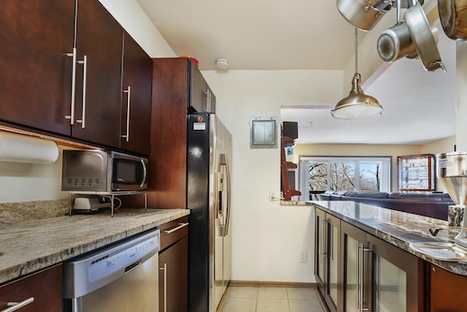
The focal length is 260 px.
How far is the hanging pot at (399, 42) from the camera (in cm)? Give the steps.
Edges: (377, 49), (411, 38)
Actual size ≈ 20.9 cm
Size in the image = √((411 − 377)² + (49 − 38)²) = 36 px
Distance = focal length × actual size / size in the image = 260 × 20.9 / 36 = 150.9 cm
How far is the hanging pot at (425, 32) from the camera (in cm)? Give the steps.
Edges: (413, 5), (437, 69)
Actual size ≈ 32.8 cm
Size in the image = √((437 − 413)² + (69 − 5)²) = 68 px
Distance = focal length × actual size / size in the image = 260 × 32.8 / 68 = 125.4 cm
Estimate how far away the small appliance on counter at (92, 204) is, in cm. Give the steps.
Edges: (71, 204), (119, 206)
Actual size ≈ 31.0 cm
Size in the image = √((119 − 71)² + (206 − 204)²) = 48 px
Distance = focal length × actual size / size in the image = 260 × 31.0 / 48 = 167.9 cm
